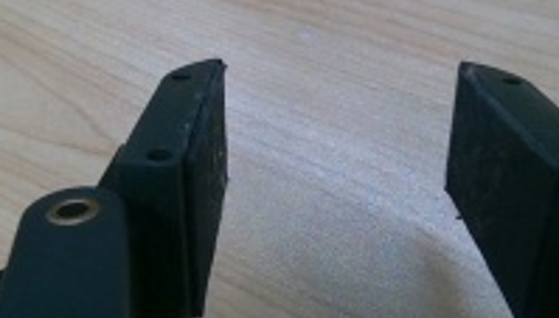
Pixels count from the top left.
- How far does the spot at pixel <352, 282> lie from the point of view of this shot? Give it in cm.
- 12.0 centimetres
- How far does the spot at pixel <200, 125> lie from the point of view of this shot? Give it in cm.
- 8.6 centimetres
- How far does the spot at pixel <245, 128> lie from the point of view of this shot? Give it in cm.
- 14.0 centimetres
- How far does the spot at pixel <422, 195> lie from the point of view of this shot? Give it in cm.
- 12.7 centimetres
